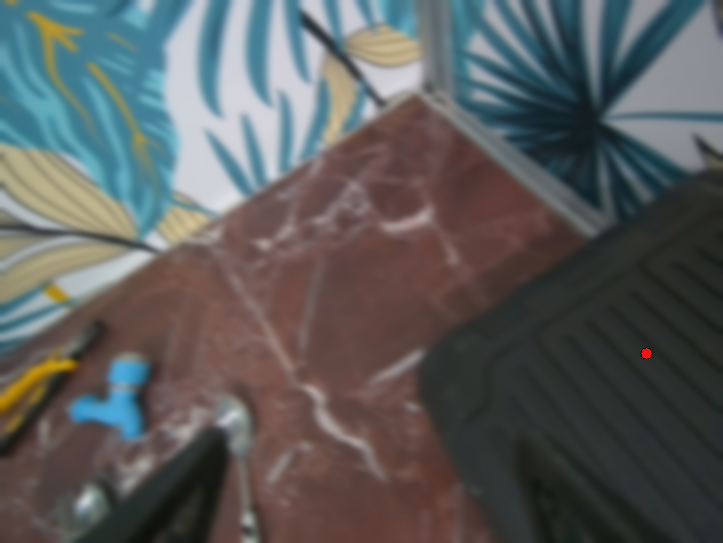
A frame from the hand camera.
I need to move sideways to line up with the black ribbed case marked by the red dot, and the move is 16.6 cm right.
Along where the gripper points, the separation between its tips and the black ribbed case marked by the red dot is 8.0 cm.
